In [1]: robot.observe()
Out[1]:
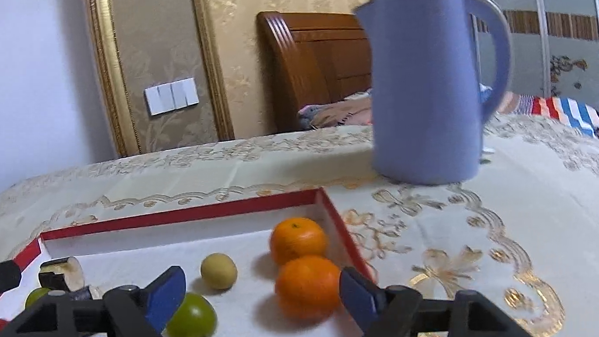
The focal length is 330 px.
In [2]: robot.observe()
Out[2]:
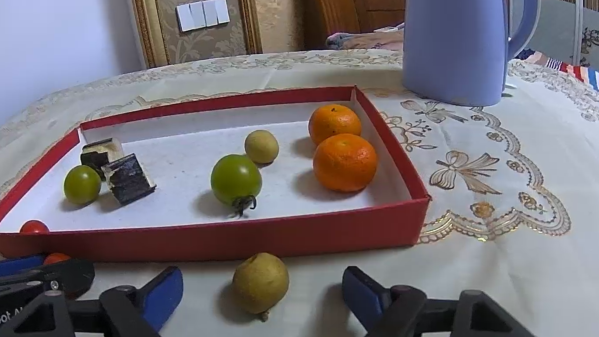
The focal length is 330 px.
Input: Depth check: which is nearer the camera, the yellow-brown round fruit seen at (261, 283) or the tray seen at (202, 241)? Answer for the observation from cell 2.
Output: The yellow-brown round fruit.
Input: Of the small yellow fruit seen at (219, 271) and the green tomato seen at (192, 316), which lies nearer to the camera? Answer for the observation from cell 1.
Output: The green tomato.
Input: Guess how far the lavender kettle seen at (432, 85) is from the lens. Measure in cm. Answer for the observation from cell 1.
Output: Around 31.1cm.
